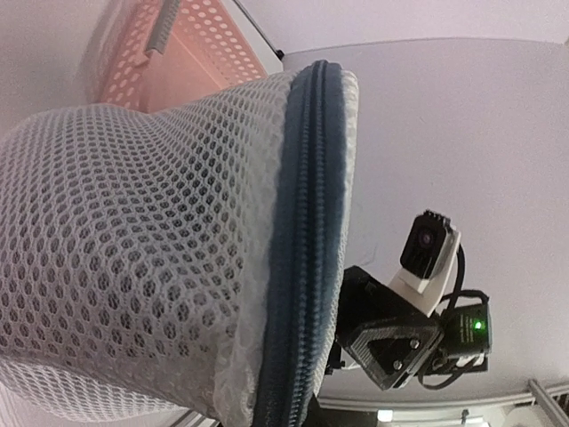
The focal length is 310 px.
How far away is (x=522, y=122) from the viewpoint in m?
0.631

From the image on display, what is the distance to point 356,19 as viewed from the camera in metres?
0.674

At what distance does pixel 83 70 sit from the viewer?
0.720 ft

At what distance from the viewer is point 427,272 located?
234 millimetres

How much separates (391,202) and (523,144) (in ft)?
1.402

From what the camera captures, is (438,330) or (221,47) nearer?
(438,330)

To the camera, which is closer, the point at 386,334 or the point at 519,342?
the point at 386,334

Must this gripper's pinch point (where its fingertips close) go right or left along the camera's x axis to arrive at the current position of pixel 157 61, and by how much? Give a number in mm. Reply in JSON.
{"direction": "left", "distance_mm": 95}

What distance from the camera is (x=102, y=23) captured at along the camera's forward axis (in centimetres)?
23.2

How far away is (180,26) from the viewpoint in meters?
0.332

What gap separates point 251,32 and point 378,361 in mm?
669

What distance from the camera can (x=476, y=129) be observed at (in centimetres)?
68.2

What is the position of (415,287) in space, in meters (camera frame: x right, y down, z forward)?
(0.121, 0.069, 0.241)

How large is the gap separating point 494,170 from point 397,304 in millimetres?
668

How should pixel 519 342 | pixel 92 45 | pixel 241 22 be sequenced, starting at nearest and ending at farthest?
pixel 92 45
pixel 241 22
pixel 519 342

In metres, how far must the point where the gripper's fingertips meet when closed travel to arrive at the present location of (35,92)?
0.253

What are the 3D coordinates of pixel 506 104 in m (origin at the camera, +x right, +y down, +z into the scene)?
(0.642, -0.292, 0.648)

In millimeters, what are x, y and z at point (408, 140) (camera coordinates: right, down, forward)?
(350, -181, 747)

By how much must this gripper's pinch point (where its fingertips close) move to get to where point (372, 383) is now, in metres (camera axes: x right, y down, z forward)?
(0.284, 0.464, 0.672)

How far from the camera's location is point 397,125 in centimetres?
75.8

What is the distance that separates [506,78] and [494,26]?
158 mm

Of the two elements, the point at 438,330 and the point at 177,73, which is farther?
the point at 177,73

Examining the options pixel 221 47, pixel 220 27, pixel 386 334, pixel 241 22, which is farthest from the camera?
pixel 241 22

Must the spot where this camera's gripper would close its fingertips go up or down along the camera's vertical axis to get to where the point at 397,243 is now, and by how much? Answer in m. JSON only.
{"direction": "down", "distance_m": 0.038}

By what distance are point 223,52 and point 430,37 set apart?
69.2cm

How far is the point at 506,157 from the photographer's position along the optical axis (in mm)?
649

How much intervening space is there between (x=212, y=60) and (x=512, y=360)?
40.40 inches
